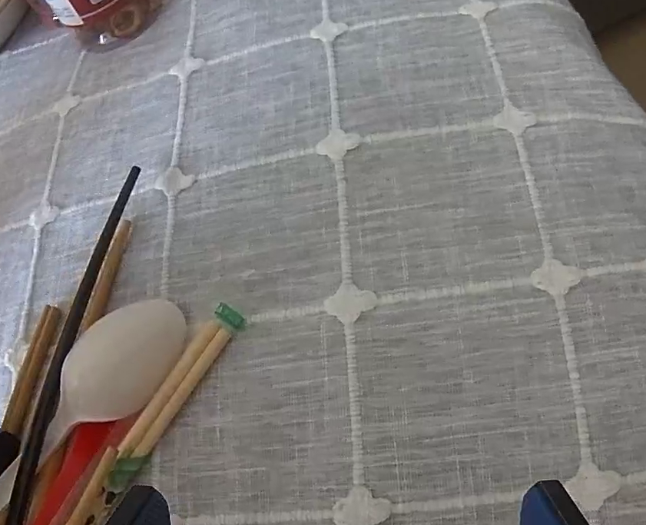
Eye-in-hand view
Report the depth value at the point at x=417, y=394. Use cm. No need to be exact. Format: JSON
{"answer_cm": 18}

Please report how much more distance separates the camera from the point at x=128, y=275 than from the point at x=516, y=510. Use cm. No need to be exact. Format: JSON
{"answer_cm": 7}

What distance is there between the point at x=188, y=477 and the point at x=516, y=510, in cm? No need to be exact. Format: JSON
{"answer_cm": 11}

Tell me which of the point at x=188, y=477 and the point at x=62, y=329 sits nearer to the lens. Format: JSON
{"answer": "point at x=188, y=477"}

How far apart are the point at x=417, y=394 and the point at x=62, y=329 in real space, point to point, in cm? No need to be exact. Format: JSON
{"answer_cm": 15}

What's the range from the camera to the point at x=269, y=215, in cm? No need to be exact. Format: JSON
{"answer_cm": 22}

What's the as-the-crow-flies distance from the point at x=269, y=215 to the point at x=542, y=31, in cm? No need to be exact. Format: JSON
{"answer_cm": 15}

